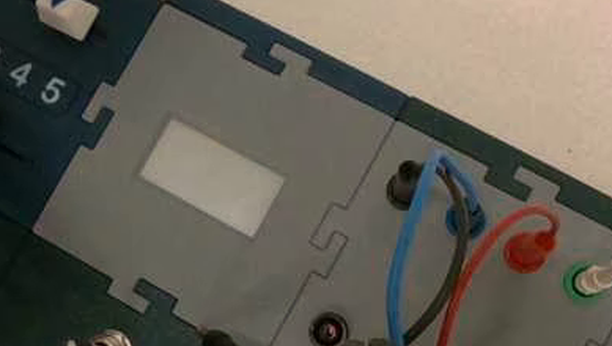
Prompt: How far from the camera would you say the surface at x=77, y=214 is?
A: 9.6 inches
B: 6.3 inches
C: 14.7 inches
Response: A

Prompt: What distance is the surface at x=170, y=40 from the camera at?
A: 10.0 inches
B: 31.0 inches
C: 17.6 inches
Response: A

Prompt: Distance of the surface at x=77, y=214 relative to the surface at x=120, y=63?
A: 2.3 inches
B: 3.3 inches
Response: A

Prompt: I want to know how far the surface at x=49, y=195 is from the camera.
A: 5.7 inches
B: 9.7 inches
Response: B

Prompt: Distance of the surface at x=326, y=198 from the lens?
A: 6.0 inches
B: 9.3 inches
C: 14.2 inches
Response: B

